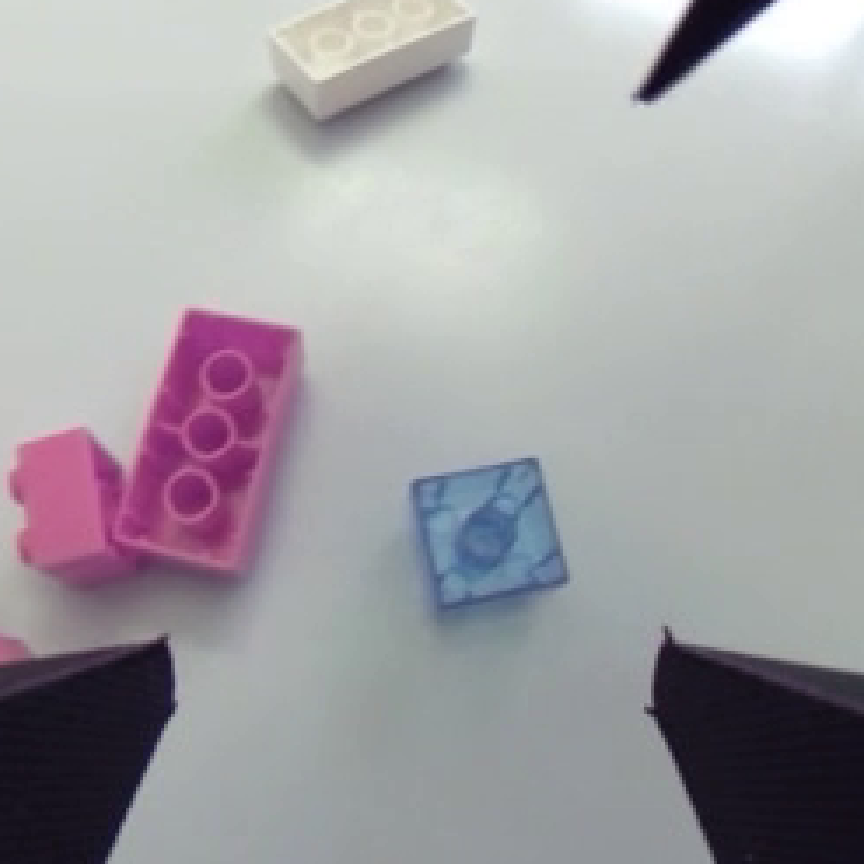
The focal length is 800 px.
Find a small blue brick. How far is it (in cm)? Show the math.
Pixel: (487, 533)
Opposite edges: (423, 546), (550, 519)
Apparent span = √((550 - 423)² + (546 - 519)²) = 130 px
Real span ≈ 3.1 cm
Depth = focal length · real span / apparent span = 800 · 3.1 / 130 = 19.1 cm
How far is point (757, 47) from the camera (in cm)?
27.6
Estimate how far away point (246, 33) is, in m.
0.260
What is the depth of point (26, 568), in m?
0.197
